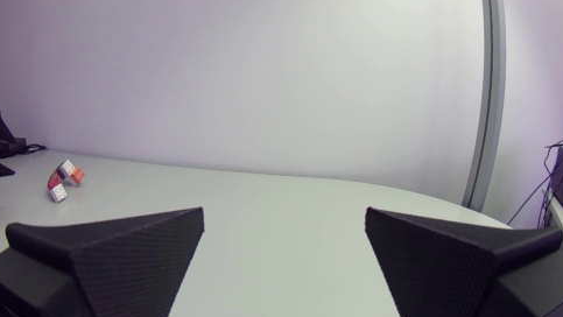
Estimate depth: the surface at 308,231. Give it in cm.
48.1 cm

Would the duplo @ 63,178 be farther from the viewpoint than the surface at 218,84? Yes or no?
no

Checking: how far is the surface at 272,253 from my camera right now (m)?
0.403 m

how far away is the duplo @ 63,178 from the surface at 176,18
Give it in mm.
574 mm

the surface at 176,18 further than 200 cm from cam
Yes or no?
no

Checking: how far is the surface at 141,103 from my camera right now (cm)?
76.6 cm

